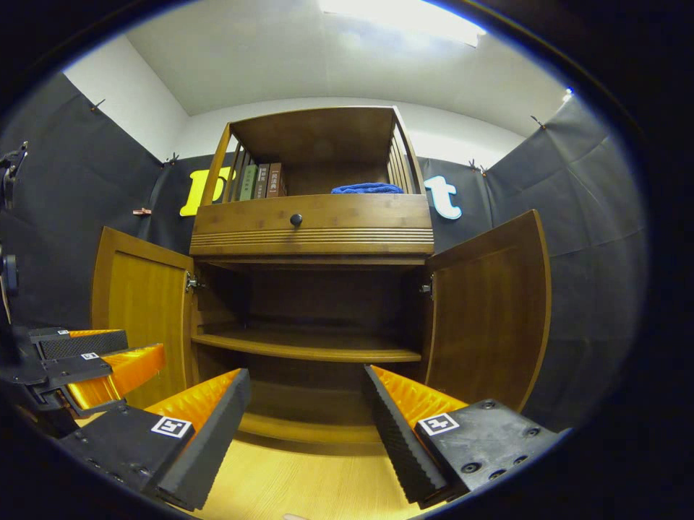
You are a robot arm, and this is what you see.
**Please compare the surface at (x=424, y=339) and the surface at (x=335, y=149) and say which is nearer to the camera. Answer in a sentence.**
Comparing the surface at (x=424, y=339) with the surface at (x=335, y=149), the nearer to the camera is the surface at (x=424, y=339).

**Checking: how far is the cabinet at (x=316, y=289) from the bare shelf at (x=309, y=347)? Answer in a sentence.**
Between the cabinet at (x=316, y=289) and the bare shelf at (x=309, y=347), the distance is 328 millimeters.

**please estimate depth for the bare shelf at (x=309, y=347)
Answer in a sentence.**
The distance between the lens and the bare shelf at (x=309, y=347) is 510 millimeters.

**Depth difference? the cabinet at (x=316, y=289) vs. the surface at (x=449, y=321). Answer in a sentence.**
Relative to the camera, the cabinet at (x=316, y=289) is deeper than the surface at (x=449, y=321) by 454 millimeters.

